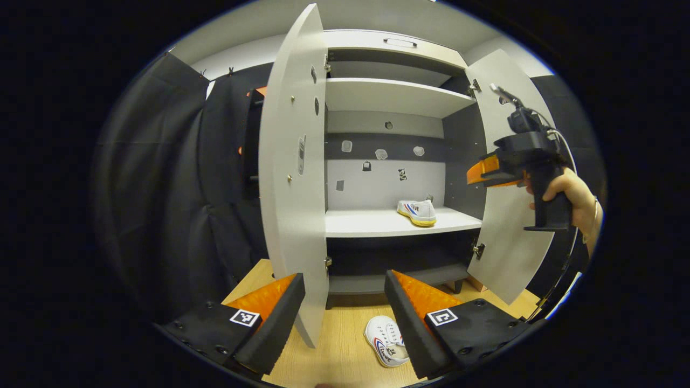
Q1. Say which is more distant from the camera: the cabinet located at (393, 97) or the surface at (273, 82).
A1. cabinet located at (393, 97)

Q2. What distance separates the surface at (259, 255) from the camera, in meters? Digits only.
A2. 0.967

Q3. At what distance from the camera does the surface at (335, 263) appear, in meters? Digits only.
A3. 0.550

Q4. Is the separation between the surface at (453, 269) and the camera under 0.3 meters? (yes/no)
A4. No.

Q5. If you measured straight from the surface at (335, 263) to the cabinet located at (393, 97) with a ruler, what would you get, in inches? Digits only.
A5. 28.3

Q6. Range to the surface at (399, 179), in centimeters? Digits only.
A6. 71.6

